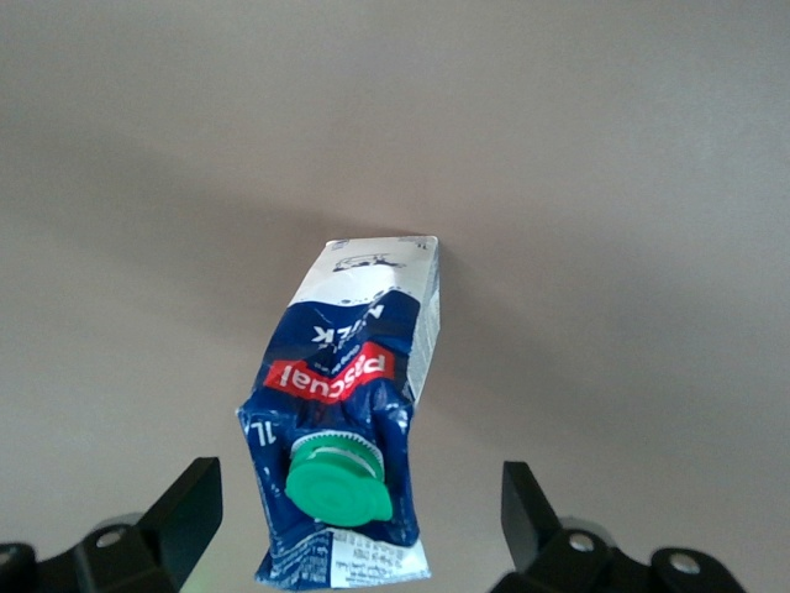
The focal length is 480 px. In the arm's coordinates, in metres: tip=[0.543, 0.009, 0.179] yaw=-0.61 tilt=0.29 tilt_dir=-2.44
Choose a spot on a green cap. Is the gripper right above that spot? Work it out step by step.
Green cap: pixel (336, 487)
Going straight down, the gripper lands at: (366, 472)
Offset right in the image ≈ -0.007 m
Offset up in the image ≈ 0.008 m (measured in the arm's xy plane; from this camera angle, the point appears below the landing spot)
Image right, in the arm's axes = (cos(yaw), sin(yaw)) = (cos(-0.61), sin(-0.61)) = (0.820, -0.573)
Image up, in the arm's axes = (-sin(yaw), cos(yaw)) = (0.573, 0.820)
Move = offset right · image right + offset up · image up = -0.007 · (0.820, -0.573) + 0.008 · (0.573, 0.820) = (-0.001, 0.011) m
Target = tip + move = (0.543, 0.009) + (-0.001, 0.011) = (0.542, 0.020) m
Distance to move = √((-0.001)² + 0.011²) = 0.011 m
Lined up (within 0.02 m)? 0.011 < 0.02, so yes
